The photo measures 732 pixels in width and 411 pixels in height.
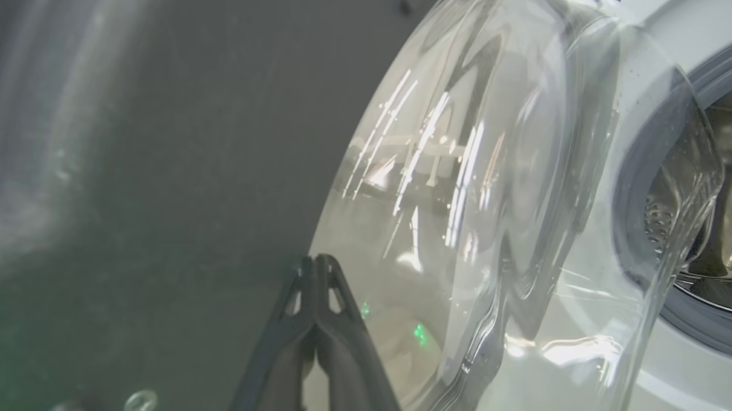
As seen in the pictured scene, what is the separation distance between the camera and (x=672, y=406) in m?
0.423

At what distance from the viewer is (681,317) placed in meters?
0.405

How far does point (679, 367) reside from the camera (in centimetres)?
41.4

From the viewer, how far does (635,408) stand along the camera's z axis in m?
0.444
